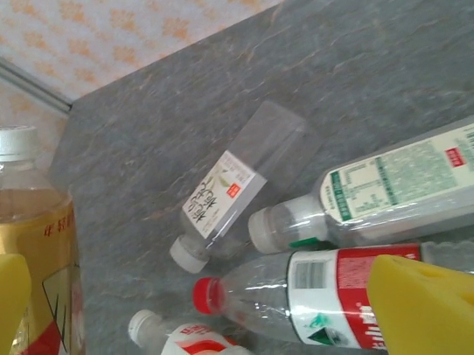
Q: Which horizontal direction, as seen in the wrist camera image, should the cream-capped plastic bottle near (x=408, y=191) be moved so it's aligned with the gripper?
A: Left
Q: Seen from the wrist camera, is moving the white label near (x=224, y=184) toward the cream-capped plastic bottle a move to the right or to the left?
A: Right
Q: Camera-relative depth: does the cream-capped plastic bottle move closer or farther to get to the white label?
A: Farther
